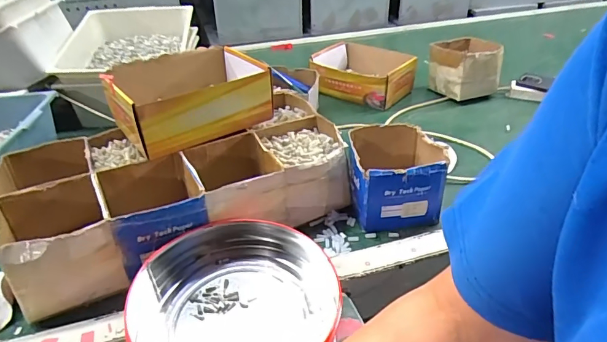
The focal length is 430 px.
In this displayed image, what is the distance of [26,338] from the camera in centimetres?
52.6

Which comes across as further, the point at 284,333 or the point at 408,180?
the point at 408,180

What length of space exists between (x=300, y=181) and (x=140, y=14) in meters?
0.835

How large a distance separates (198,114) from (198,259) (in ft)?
0.727

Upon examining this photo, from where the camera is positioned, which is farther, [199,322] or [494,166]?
[199,322]

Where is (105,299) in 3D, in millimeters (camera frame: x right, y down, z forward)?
(-268, 175, 579)

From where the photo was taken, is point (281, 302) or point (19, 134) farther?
point (19, 134)

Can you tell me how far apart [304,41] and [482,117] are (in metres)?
0.735

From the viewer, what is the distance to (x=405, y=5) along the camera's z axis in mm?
1670

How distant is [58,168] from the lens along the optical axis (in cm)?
71.9

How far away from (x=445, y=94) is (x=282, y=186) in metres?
0.631

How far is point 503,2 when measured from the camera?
6.077ft

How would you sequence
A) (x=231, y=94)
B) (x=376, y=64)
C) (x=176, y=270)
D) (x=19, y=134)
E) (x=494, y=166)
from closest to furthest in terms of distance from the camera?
1. (x=494, y=166)
2. (x=176, y=270)
3. (x=231, y=94)
4. (x=19, y=134)
5. (x=376, y=64)

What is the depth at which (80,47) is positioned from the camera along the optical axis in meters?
1.208

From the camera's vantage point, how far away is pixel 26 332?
0.540 m

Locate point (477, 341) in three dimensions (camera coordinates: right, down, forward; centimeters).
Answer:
(11.0, 10.8, 27.0)

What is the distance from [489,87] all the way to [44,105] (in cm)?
100.8

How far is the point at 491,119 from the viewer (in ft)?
3.343

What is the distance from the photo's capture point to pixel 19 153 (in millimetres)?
679

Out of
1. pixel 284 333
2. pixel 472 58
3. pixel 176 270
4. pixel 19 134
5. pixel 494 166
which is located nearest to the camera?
pixel 494 166

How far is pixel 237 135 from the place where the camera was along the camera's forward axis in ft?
2.336

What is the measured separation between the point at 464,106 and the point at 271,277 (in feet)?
2.350

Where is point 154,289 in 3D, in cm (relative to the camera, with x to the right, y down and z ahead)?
(-19.7, 15.6, 56.2)
